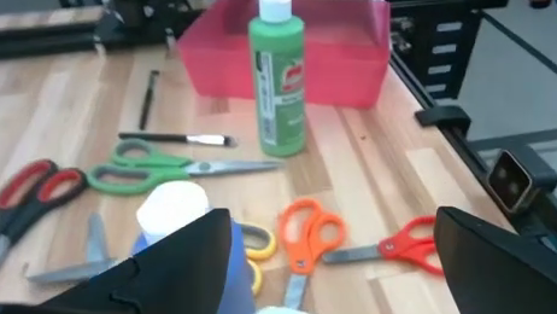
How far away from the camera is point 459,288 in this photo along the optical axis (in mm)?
91

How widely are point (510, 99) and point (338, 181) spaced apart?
1.937m

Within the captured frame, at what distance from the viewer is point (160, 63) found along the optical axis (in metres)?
0.595

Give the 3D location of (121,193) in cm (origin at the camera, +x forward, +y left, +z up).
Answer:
(39.5, 15.4, -3.6)

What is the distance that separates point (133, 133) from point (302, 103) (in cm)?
20.5

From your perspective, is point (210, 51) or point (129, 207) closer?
point (129, 207)

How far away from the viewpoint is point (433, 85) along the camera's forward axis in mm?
759

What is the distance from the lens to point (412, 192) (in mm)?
371

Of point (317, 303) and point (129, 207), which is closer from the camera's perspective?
point (317, 303)

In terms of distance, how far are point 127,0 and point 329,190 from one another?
0.441 metres

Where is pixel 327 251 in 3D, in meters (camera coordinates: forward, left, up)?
(0.326, -0.042, -0.080)

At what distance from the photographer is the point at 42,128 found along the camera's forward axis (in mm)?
488

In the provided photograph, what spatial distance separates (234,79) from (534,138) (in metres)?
1.708

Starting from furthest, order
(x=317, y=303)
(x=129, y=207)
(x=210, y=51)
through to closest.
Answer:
(x=210, y=51) → (x=129, y=207) → (x=317, y=303)

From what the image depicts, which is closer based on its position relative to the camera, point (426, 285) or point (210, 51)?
point (426, 285)

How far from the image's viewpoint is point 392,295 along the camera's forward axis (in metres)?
0.297

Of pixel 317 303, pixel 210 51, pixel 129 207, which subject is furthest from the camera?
pixel 210 51

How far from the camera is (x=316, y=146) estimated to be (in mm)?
431

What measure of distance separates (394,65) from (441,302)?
1.179 feet

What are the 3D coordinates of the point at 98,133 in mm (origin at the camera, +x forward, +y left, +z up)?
(475, 212, 28)

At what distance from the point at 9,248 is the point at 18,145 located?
0.157 m

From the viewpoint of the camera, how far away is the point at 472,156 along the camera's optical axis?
1.323 ft

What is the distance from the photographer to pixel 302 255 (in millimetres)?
323
